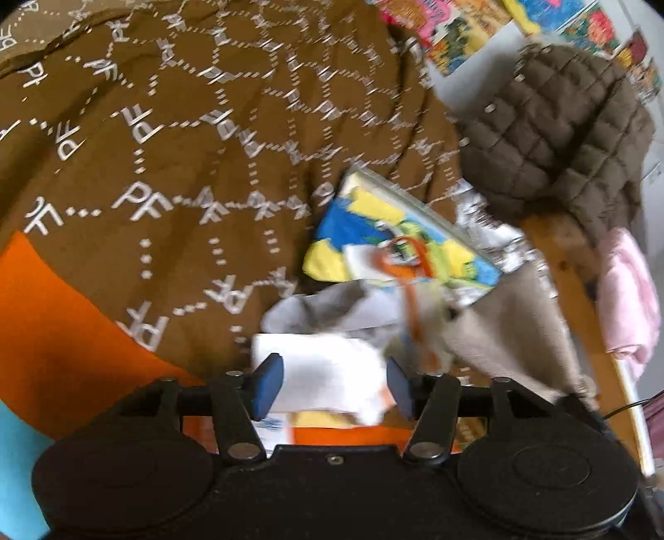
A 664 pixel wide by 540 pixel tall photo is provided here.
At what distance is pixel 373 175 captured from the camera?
18.39 inches

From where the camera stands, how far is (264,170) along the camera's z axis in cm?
31.0

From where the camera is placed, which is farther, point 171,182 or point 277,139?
point 277,139

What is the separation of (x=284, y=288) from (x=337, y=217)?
121 millimetres

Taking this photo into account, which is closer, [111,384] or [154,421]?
[154,421]

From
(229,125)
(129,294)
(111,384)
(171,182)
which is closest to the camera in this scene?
(111,384)

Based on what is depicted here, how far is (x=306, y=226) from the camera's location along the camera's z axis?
1.148 ft

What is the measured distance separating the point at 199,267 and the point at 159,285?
0.040 metres

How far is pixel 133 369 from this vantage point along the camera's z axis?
0.144 meters

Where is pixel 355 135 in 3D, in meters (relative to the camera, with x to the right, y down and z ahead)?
(0.029, -0.236, 0.445)

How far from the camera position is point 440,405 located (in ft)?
0.264

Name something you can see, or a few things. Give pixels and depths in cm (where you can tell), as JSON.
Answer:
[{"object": "orange sheet", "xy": [50, 324]}, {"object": "pouch", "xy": [519, 324]}, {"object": "grey sock", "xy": [332, 308], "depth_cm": 25.4}]

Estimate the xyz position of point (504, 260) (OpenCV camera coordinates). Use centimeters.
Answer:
(34.2, -5.2, 56.6)

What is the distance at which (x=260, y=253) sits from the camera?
0.892 ft

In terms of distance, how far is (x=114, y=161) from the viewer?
15.4 cm

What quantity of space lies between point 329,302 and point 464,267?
0.352m

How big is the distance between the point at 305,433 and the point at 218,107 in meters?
0.281

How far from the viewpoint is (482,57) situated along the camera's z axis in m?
0.782
